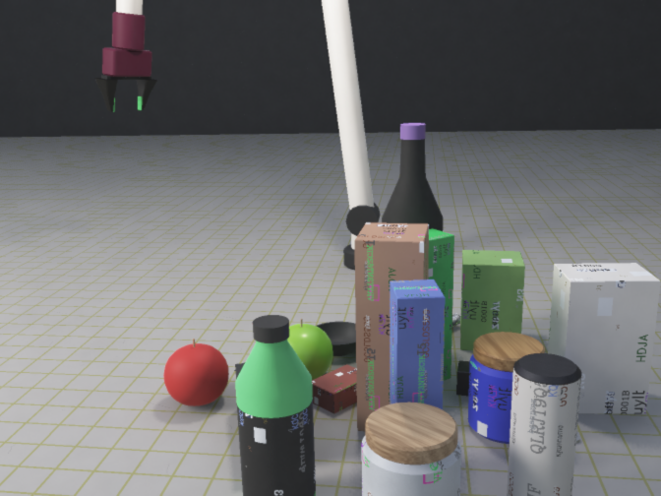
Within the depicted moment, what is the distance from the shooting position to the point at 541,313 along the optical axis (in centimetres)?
102.9

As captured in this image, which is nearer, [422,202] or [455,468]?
[455,468]

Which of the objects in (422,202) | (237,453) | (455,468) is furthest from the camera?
(422,202)

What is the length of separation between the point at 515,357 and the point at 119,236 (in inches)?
44.01

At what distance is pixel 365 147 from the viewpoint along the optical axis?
4.008 feet

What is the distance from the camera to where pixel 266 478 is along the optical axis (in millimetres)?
558

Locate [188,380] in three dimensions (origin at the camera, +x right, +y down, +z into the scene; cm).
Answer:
(-15.6, 14.5, 74.1)

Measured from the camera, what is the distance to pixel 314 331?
812 mm

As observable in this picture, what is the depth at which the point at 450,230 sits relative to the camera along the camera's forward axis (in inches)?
60.14

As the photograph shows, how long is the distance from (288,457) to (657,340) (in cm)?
60.7

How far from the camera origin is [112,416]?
0.76 m

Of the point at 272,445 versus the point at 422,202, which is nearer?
the point at 272,445

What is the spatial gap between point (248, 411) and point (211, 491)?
0.12 metres

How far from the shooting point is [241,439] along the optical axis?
1.854 feet

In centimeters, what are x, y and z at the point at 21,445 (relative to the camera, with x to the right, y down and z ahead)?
(-32.3, 20.6, 70.3)

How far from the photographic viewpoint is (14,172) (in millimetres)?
2537

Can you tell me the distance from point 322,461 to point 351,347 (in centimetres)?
23.1

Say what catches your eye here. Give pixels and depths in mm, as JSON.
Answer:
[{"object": "bottle", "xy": [275, 415], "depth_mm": 542}, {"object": "box", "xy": [606, 332], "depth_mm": 713}, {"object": "jar", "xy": [410, 452], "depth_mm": 508}]
